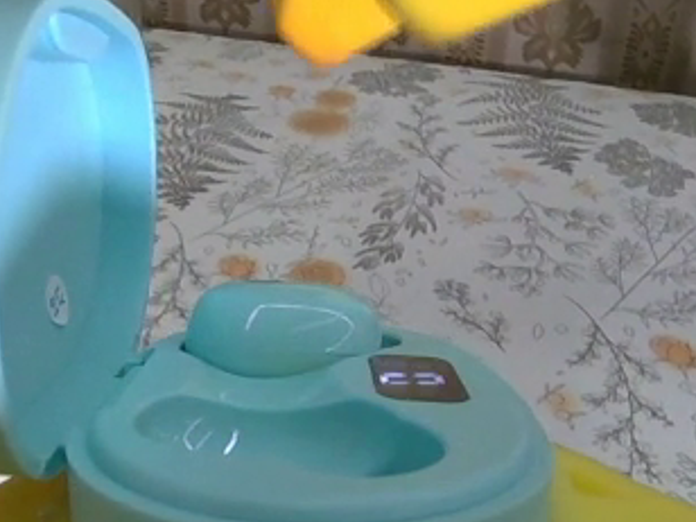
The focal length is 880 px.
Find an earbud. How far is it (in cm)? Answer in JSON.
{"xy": [256, 328], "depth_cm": 8.7}
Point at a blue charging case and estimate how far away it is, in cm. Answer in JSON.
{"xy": [310, 486], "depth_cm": 5.7}
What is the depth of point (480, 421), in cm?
7.1
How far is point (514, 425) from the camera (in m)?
0.069
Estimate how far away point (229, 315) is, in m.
0.089
